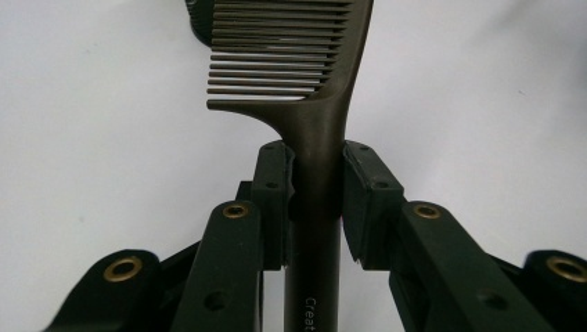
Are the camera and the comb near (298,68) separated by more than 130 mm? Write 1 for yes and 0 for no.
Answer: 0
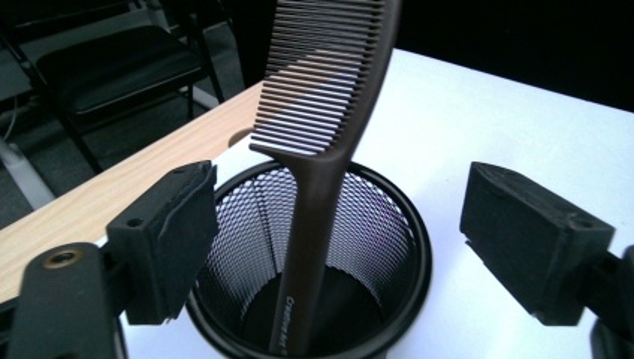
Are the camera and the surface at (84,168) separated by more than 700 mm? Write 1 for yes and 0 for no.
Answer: 1
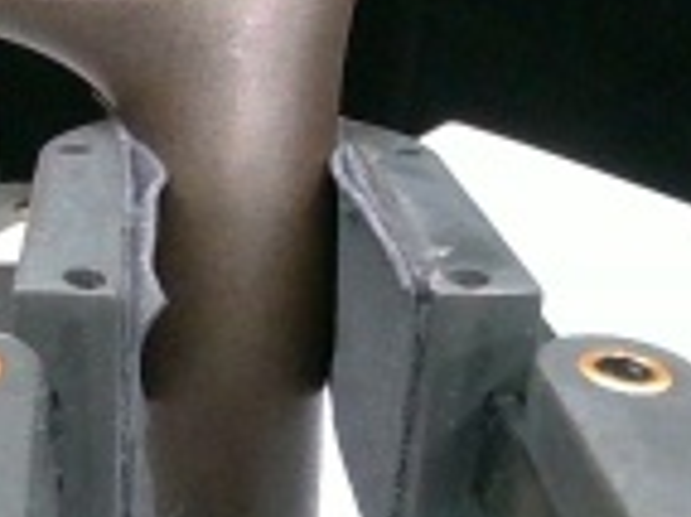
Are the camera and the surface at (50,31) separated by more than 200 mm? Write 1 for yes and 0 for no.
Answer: 0
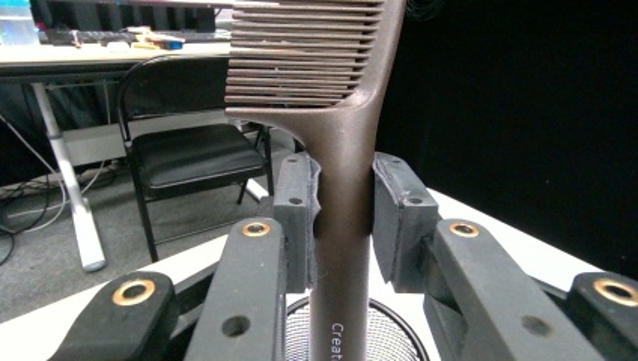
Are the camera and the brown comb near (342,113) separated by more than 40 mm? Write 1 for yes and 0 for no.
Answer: 1
